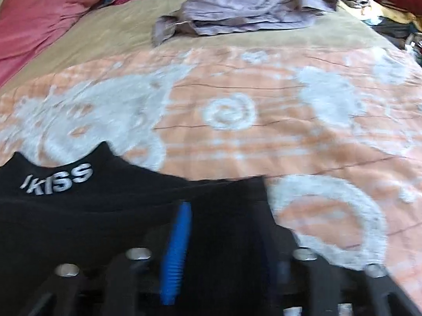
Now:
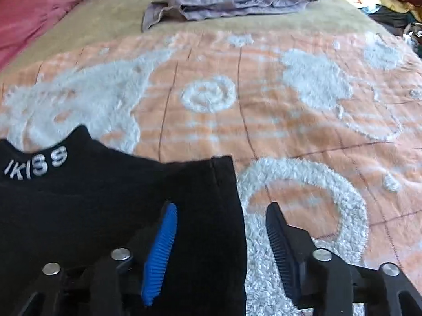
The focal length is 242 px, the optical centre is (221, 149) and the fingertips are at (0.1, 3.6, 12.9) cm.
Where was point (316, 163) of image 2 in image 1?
[338, 179]
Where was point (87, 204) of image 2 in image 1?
[116, 222]
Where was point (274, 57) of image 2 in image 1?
[289, 74]
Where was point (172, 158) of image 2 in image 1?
[199, 176]
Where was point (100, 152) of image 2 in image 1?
[124, 169]
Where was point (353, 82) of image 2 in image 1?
[365, 99]
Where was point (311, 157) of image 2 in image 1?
[332, 173]
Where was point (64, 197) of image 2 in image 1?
[90, 215]
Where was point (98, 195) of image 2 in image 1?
[127, 213]
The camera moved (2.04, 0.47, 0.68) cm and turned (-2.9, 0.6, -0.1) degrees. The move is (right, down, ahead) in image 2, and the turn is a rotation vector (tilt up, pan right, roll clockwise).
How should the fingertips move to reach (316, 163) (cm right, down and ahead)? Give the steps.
In image 1: (338, 179)
Lens distortion: too large to triangulate
Depth ≈ 18.4 cm
Right of the camera ≈ 7.7 cm
Down from the camera ≈ 1.1 cm
From the fingertips = (right, down, depth) - fingertips = (7.7, 1.1, 18.4) - (0.1, 3.6, 12.9) = (7.6, -2.5, 5.5) cm
Between the fingers? no
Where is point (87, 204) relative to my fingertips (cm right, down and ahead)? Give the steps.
In image 1: (116, 222)
Lens distortion: too large to triangulate
Depth ≈ 15.7 cm
Right of the camera ≈ -10.0 cm
Down from the camera ≈ 4.1 cm
From the fingertips = (right, down, depth) - fingertips = (-10.0, 4.1, 15.7) - (0.1, 3.6, 12.9) = (-10.1, 0.5, 2.8) cm
Between the fingers? no
